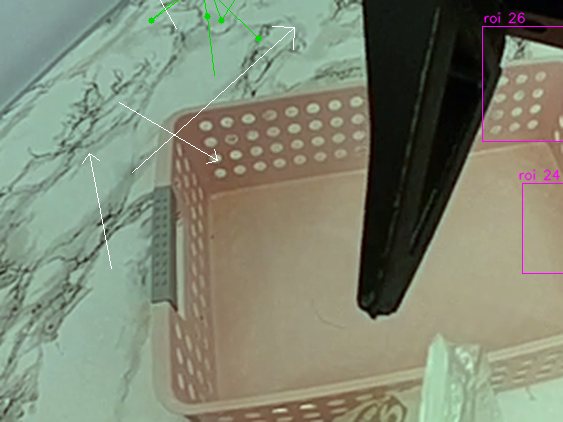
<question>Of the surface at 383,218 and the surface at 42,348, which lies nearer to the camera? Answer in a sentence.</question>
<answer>The nearer one is the surface at 383,218.</answer>
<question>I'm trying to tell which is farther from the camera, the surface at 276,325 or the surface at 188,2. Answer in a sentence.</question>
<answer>The surface at 188,2 is farther.</answer>
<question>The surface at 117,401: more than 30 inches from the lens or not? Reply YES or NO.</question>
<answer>NO.</answer>
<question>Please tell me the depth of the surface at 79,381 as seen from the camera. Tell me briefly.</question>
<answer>Looks like 16.0 inches.</answer>
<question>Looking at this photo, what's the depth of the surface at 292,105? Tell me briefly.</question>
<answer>Approximately 16.6 inches.</answer>
